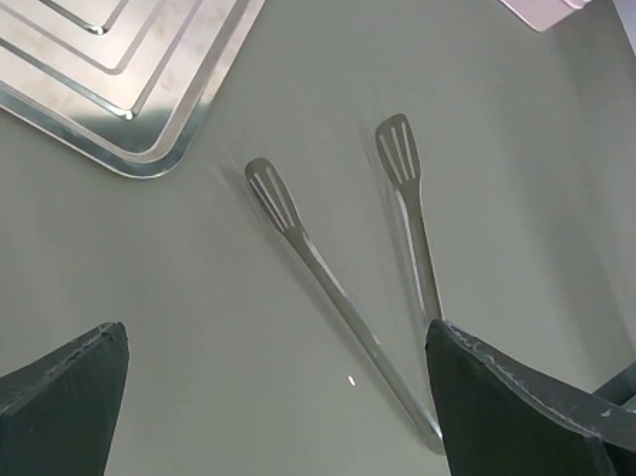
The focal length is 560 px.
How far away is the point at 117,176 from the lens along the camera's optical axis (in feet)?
1.176

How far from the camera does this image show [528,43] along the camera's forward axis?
62.4 centimetres

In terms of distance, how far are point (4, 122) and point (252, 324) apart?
20.5cm

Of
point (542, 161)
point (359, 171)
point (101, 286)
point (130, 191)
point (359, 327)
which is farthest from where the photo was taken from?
point (542, 161)

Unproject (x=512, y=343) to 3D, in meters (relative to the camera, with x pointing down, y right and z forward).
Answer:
(0.094, 0.173, 0.506)

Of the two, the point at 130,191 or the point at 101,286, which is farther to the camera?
the point at 130,191

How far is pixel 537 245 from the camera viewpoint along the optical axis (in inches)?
21.77

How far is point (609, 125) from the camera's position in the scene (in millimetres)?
666

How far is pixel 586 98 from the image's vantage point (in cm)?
65.6

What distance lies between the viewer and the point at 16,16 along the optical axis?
1.145 ft

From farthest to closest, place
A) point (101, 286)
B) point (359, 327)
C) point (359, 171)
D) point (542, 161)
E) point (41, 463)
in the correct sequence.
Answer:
1. point (542, 161)
2. point (359, 171)
3. point (359, 327)
4. point (101, 286)
5. point (41, 463)

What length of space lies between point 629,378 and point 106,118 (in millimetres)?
553

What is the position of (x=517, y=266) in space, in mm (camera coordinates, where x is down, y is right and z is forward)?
(27, 184, 532)

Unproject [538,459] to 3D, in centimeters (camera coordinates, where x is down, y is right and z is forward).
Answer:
(3.3, 3.3, 8.5)

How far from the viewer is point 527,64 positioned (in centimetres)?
61.4

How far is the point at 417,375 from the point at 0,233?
1.041 ft

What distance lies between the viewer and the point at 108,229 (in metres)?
0.347

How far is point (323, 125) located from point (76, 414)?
14.63 inches

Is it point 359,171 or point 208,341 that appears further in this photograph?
point 359,171

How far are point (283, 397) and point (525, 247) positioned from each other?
291 mm

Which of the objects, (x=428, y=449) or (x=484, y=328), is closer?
(x=428, y=449)

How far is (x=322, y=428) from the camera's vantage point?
15.41 inches

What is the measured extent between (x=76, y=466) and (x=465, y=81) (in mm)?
525
